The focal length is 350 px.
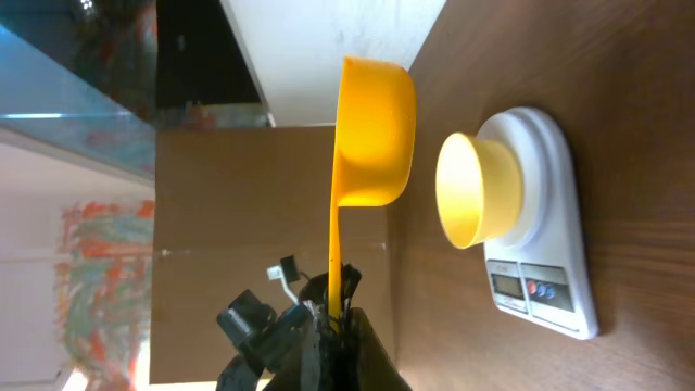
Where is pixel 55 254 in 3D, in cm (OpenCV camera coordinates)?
(-186.6, 38.4, 225.8)

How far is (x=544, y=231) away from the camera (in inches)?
12.67

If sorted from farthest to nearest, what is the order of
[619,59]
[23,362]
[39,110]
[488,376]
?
1. [23,362]
2. [39,110]
3. [488,376]
4. [619,59]

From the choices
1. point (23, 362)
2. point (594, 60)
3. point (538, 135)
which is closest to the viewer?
point (594, 60)

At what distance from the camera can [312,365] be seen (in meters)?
0.063

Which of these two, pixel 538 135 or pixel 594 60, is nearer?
pixel 594 60

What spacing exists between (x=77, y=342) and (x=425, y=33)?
2711 mm

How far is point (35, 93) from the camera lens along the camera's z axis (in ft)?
3.295

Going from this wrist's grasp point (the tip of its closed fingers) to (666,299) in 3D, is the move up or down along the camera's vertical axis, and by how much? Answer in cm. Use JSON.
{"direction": "down", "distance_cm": 3.5}

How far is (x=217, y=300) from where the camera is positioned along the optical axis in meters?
1.151

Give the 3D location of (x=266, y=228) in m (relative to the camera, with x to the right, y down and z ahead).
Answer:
(-0.259, 0.111, 1.175)

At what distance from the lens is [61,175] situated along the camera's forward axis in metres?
1.816

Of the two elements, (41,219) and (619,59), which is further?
(41,219)

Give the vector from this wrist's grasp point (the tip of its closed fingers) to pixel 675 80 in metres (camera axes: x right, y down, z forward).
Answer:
(0.212, -0.108, 0.129)

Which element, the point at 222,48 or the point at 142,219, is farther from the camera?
the point at 142,219

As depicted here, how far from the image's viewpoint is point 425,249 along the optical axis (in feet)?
2.523

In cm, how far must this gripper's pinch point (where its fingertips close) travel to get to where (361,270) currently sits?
109.4

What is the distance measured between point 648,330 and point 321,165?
1.017 m

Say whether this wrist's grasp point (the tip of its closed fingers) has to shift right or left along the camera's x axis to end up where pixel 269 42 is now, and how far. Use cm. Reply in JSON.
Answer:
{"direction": "left", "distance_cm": 14.9}

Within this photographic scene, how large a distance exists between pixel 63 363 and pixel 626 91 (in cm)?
299.8

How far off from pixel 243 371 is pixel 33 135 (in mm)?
1315

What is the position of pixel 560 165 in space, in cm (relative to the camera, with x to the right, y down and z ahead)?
(18.8, -2.6, 30.5)

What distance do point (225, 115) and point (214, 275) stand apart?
1.753ft

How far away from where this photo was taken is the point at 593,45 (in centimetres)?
28.7

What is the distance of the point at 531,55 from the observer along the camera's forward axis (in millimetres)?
368

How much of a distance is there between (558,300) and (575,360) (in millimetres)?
62

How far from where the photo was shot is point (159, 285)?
1.156 meters
